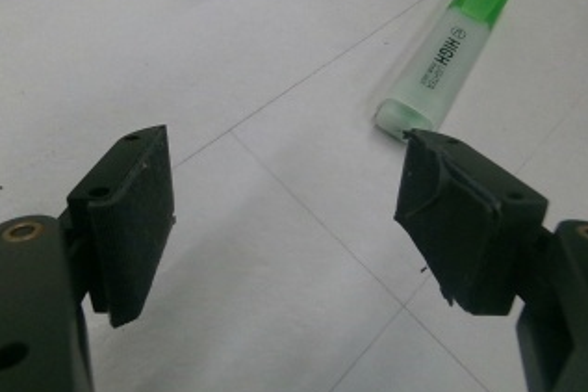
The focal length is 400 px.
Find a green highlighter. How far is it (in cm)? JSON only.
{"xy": [416, 106], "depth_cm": 16.2}
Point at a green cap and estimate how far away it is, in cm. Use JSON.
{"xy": [479, 0], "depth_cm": 19.6}
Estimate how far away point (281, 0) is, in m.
0.200
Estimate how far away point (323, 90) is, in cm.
17.8
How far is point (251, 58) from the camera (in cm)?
18.1
